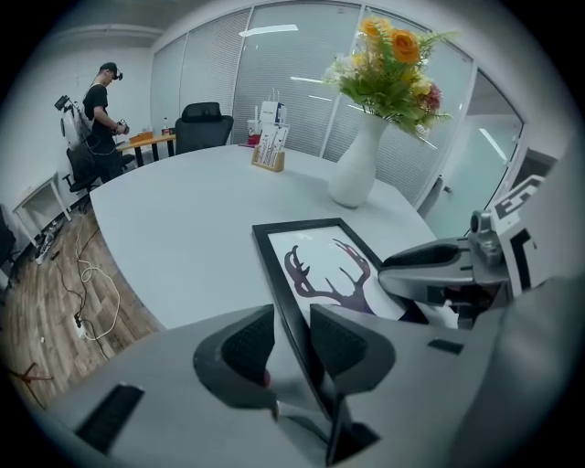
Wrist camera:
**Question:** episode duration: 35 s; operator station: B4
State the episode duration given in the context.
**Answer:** 35 s

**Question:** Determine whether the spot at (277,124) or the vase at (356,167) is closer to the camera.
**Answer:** the vase at (356,167)

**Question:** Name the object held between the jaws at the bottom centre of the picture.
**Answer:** It is a black picture frame with an image of antlers.

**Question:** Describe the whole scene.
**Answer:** A gripper reaches over a large pale table in an office, next to a black-framed picture of antlers, with a white vase of flowers further back. A person in dark clothes and a cap stands in the background on the left, near a wooden desk and a black chair. Glass partitions with blinds line the back of the room, and cables lie on the wood-look floor.

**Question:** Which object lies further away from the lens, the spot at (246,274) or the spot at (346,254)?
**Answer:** the spot at (346,254)

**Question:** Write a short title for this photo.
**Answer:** Robot gripper at an office table

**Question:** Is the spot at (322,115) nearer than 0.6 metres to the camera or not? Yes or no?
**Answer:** no

